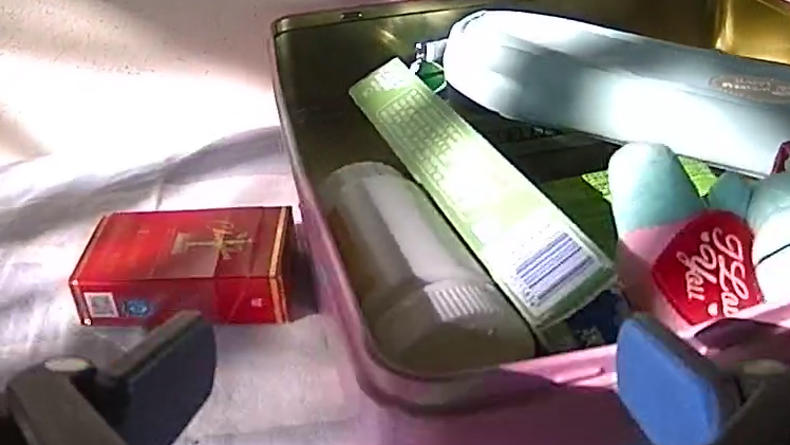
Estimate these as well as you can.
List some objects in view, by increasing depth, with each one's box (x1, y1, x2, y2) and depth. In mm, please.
1. white plastic bottle: [321, 162, 535, 375], 233 mm
2. small white green package: [350, 59, 615, 342], 247 mm
3. red cardboard box: [70, 206, 293, 327], 306 mm

